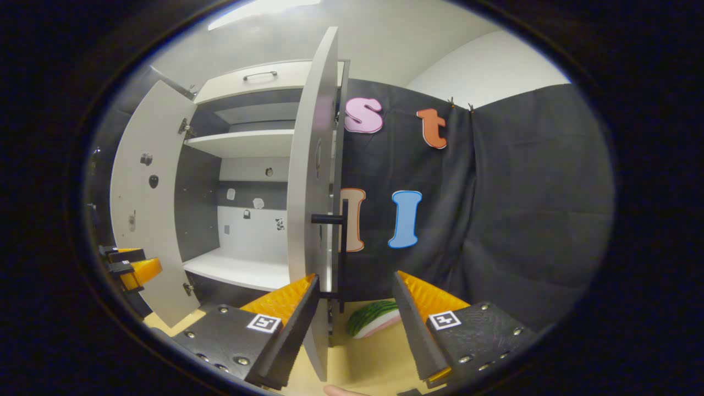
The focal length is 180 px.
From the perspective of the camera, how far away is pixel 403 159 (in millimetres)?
734

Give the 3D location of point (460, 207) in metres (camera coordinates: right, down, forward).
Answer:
(0.548, 0.032, 0.776)

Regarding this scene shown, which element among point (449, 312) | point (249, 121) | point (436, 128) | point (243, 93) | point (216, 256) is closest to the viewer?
point (449, 312)

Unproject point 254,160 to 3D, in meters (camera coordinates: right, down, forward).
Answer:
(-0.408, -0.194, 0.628)

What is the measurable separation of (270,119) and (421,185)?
732 mm

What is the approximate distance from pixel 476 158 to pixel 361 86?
2.476 ft

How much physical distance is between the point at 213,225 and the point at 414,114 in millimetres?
1111

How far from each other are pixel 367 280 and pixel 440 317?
76.7 centimetres

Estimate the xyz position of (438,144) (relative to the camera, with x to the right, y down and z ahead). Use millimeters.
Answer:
(423, -324, 753)

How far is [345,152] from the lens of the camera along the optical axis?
0.703 meters

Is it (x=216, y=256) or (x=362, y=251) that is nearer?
(x=216, y=256)

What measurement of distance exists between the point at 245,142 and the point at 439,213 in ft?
2.799

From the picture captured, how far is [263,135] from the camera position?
1.255ft

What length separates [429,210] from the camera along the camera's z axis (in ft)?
2.503

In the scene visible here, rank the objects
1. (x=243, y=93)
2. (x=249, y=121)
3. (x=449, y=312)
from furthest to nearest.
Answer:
(x=249, y=121) → (x=243, y=93) → (x=449, y=312)

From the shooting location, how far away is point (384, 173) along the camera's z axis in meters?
0.726

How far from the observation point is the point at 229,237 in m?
0.622

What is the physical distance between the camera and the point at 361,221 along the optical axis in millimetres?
728

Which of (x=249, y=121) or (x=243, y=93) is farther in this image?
(x=249, y=121)

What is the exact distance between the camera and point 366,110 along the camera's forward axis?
0.703 metres

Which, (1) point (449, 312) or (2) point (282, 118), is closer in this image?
(1) point (449, 312)

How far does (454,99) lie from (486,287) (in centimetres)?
139.5

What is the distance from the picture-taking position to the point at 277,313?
0.078m
